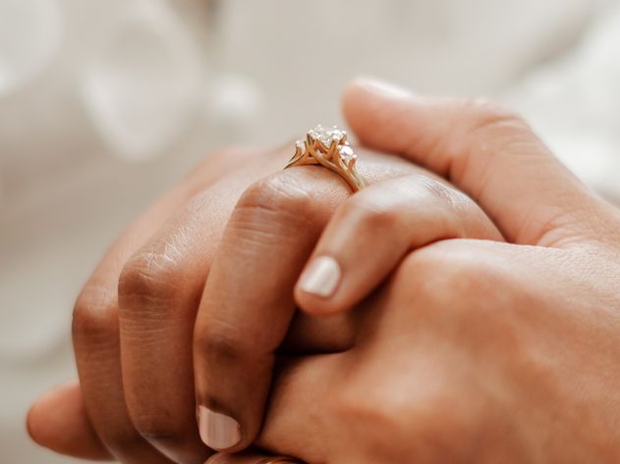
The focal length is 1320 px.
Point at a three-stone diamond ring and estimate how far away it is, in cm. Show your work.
Position in the image: (328, 154)
Edges: (297, 140), (366, 184)
Apparent size = sqrt((366 - 297)^2 + (184 - 140)^2) = 82 px
Actual size: about 1.5 cm
Depth = focal length * actual size / apparent size = 1320 * 1.5 / 82 = 24.1 cm
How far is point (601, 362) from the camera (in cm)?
22.9
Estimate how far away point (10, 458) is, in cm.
34.2
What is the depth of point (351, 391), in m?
0.22
